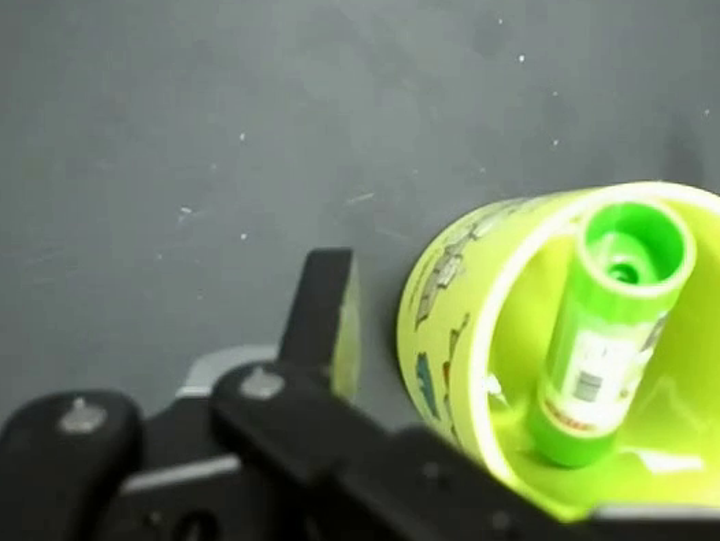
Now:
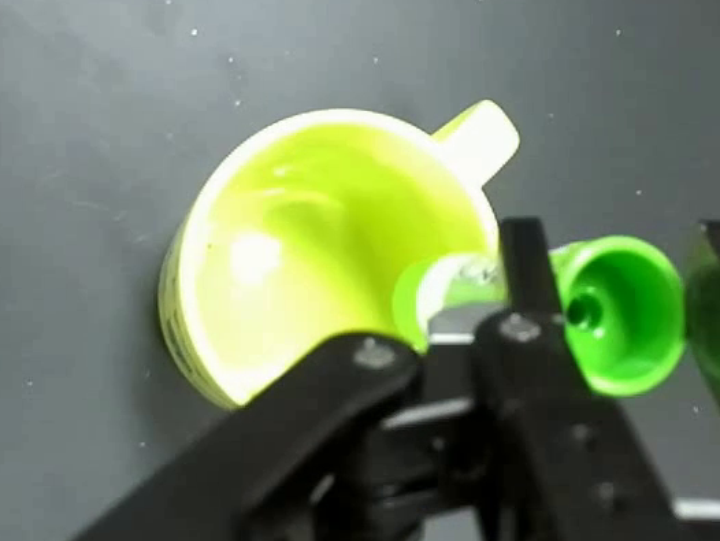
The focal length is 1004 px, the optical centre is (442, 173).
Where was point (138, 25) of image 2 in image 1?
[466, 44]
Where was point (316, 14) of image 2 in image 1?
[651, 53]
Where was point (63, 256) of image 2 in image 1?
[359, 285]
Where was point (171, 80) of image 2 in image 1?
[491, 108]
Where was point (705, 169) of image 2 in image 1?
out of view
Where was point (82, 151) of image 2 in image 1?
[392, 175]
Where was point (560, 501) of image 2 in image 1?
on the gripper
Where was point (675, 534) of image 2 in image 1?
on the gripper
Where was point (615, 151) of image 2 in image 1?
out of view
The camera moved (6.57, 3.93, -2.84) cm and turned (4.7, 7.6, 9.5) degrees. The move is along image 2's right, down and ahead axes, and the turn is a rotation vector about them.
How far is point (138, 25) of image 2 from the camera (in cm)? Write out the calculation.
In image 1: (466, 44)
Lens distortion: small
Without the rotation = (466, 44) rotated by (-4.7, -7.6, -9.5) degrees = (318, 135)
Parallax in x = 318 - 138 = 180 px
Pixels from centre = 318 - 442 = -124 px
Depth = (focal length * move right - pixels from centre * move ahead) / parallax = (1004 * 6.57 - (-124) * (-2.84)) / 180 = (6596.28 - 352.16) / 180 = 6244.12 / 180 = 34.7 cm
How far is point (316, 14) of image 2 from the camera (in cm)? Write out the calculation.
In image 1: (651, 53)
Lens distortion: small
Without the rotation = (651, 53) rotated by (-4.7, -7.6, -9.5) degrees = (499, 116)
Parallax in x = 499 - 316 = 183 px
Pixels from centre = 499 - 442 = 57 px
Depth = (focal length * move right - pixels from centre * move ahead) / parallax = (1004 * 6.57 - 57 * (-2.84)) / 183 = (6596.28 - (-161.88)) / 183 = 6758.16 / 183 = 36.9 cm
